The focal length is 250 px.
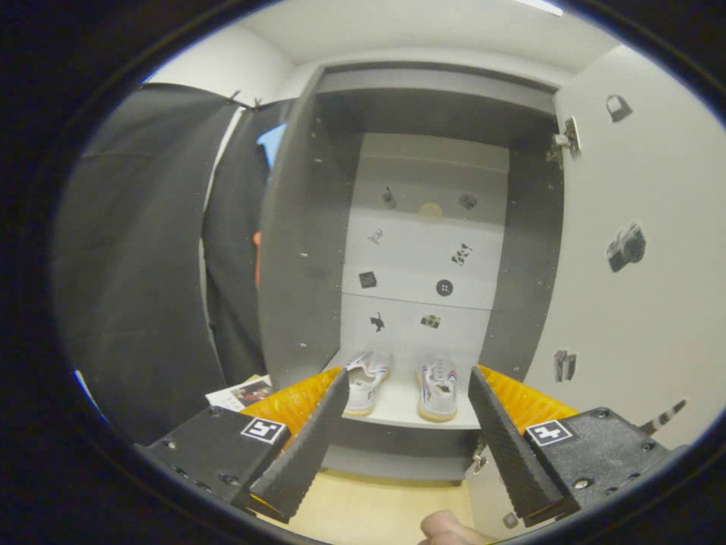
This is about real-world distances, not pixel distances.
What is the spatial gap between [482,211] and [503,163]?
15.1cm

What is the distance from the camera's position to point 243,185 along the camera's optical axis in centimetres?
82.0

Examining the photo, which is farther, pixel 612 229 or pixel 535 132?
pixel 535 132

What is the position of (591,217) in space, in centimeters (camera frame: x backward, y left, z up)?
(-15.7, -21.3, 6.6)

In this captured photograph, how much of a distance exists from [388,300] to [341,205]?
255 mm

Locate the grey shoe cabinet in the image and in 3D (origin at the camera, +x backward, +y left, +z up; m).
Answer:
[302,250], at (-0.364, 0.091, 0.038)

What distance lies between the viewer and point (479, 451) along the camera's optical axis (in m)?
0.301

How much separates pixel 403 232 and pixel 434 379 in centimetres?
34.5

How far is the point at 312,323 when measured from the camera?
16.59 inches

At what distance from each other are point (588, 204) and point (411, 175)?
0.403m

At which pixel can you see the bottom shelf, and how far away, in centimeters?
(401, 412), 34.2 centimeters

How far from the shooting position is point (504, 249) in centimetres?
45.9

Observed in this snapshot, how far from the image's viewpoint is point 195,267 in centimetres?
82.4

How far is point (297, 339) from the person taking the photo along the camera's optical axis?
36.8 cm

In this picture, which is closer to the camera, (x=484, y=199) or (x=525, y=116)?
(x=525, y=116)

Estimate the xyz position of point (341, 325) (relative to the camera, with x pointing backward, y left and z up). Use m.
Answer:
(-0.577, 0.054, -0.144)

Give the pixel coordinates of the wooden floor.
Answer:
(370, 507)

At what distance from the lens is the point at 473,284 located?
0.494 metres

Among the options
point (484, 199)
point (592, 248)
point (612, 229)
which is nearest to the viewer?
point (612, 229)

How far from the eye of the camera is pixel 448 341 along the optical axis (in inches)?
20.48

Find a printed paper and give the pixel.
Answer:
(242, 393)
